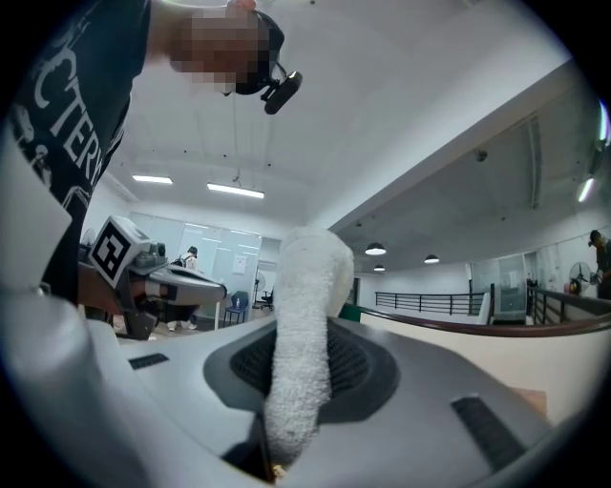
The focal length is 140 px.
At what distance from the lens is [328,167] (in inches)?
103.29

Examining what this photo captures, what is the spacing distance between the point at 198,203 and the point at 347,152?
382.9 cm

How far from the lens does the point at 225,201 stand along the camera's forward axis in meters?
3.540

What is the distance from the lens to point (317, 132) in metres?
2.146

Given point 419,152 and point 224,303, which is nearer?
point 419,152

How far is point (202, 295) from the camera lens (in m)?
0.165

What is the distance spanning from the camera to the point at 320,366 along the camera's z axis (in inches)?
3.02

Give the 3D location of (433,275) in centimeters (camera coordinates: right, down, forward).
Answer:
(479.3, 125.7, 431.2)

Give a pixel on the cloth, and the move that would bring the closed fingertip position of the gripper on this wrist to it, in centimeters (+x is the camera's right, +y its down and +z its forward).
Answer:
[300, 323], offset (0.3, 0.2, -1.6)

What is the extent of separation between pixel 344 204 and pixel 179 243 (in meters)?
3.887

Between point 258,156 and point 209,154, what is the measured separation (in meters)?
1.168

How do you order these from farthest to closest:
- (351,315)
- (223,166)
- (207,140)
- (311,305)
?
(223,166)
(207,140)
(351,315)
(311,305)

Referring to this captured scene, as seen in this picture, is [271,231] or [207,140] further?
[271,231]

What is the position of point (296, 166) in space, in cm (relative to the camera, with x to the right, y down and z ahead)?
(-21.3, -165.5, 290.7)

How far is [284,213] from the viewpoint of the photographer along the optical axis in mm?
3971

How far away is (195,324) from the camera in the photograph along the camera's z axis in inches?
80.68

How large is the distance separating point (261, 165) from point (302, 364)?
138.54 inches

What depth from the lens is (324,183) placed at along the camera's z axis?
2.755 meters
